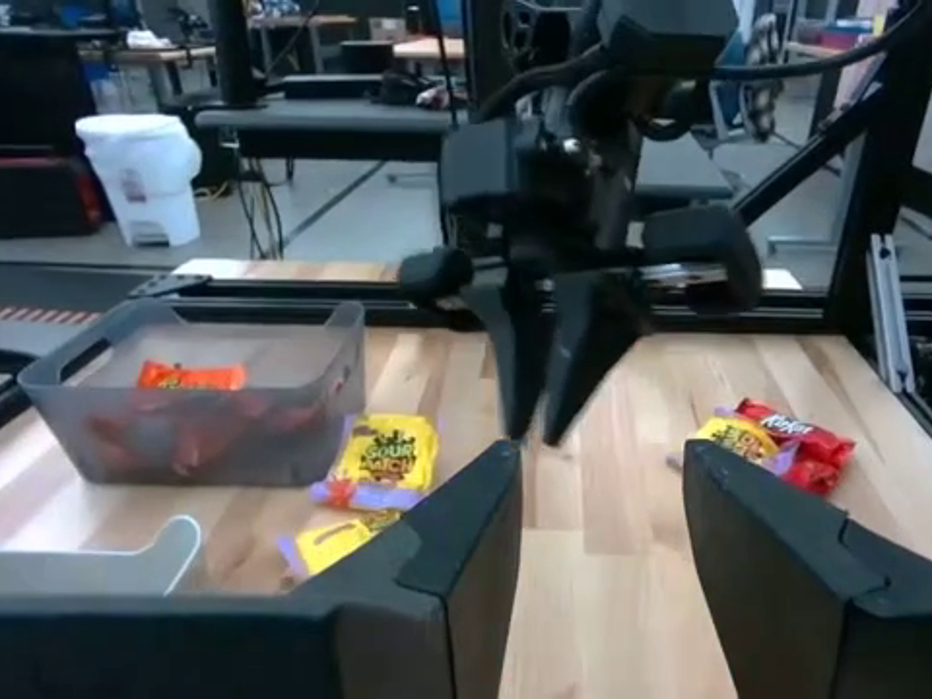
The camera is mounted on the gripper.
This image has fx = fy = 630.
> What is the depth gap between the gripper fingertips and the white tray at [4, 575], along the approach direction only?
14.9 cm.
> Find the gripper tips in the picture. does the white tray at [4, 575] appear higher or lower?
Lower.
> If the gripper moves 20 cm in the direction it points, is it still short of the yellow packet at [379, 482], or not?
Yep.
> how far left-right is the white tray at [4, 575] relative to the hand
Left: 27.3 cm.
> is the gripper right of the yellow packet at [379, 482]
Yep.
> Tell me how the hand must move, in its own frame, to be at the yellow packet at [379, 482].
Left: 12.2 cm, then down: 16.6 cm, then forward: 26.5 cm.
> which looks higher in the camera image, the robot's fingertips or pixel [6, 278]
Pixel [6, 278].
